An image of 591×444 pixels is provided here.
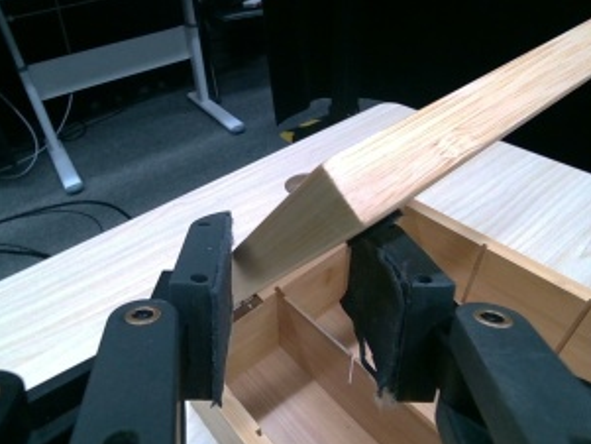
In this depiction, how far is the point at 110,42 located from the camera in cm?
176.5

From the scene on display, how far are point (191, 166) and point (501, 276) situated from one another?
1549 millimetres

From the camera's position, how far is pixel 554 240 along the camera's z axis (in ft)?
1.402

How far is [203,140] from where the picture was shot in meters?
1.887

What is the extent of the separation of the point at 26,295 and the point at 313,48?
5.282 ft

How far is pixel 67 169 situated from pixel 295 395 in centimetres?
162.4

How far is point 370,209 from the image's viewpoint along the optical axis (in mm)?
73

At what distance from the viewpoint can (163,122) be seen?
6.685 ft

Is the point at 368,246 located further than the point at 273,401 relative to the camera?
No

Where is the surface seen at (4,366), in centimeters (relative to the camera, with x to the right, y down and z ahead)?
(-23.9, 11.9, 32.6)

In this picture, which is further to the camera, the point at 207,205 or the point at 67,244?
the point at 67,244

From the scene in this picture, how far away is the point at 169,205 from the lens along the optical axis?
1.610 feet

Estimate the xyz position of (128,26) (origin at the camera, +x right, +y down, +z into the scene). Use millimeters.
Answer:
(-719, -843, 1781)

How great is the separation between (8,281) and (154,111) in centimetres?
190.8

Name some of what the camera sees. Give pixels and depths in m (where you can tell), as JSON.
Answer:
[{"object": "lid", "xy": [468, 126]}, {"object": "box", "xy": [301, 384], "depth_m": 0.312}]

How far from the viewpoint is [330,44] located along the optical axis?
5.794ft

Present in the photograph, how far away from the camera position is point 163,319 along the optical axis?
0.219 feet

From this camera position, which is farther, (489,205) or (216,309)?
(489,205)
